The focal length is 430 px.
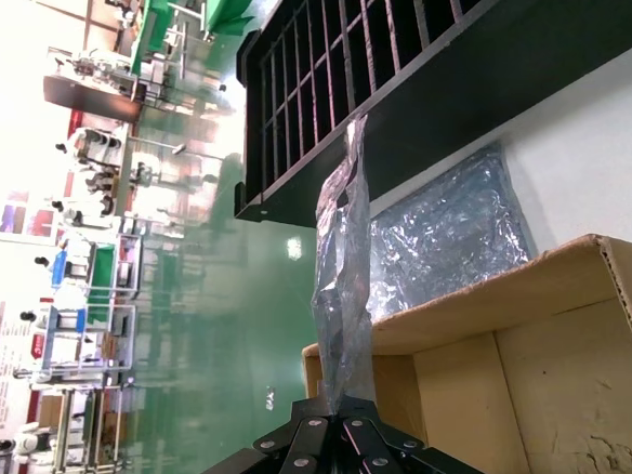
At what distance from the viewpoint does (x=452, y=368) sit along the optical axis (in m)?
0.47

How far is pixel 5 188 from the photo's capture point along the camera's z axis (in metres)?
6.45

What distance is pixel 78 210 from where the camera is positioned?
6241 mm

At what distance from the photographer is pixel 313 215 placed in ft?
2.23

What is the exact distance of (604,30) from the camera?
13.71 inches

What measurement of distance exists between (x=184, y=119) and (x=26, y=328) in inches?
155.58

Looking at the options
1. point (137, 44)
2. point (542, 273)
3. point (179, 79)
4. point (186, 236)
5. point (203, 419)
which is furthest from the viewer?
point (179, 79)

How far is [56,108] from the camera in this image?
22.639 feet

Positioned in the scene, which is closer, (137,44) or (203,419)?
(203,419)

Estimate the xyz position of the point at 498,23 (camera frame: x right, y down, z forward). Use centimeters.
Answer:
(14.4, -16.8, 33.3)

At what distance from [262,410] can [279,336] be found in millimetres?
502

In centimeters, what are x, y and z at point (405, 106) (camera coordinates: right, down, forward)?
(9.0, -13.1, 42.6)

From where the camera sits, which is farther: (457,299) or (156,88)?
(156,88)

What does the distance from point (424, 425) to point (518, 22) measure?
1.394 ft

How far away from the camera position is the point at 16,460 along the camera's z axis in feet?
18.33

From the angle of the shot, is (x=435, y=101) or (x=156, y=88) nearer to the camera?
(x=435, y=101)

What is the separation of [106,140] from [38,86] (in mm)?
3471

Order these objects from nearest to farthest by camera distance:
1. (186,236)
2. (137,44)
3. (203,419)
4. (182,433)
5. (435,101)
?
(435,101) → (203,419) → (182,433) → (186,236) → (137,44)

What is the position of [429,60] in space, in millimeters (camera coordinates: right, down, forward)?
(97, -152, 364)

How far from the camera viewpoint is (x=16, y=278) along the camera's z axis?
6.31 meters

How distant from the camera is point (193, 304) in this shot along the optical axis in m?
4.16

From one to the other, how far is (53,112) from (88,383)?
436.9 cm

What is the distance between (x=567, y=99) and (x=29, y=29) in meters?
8.61
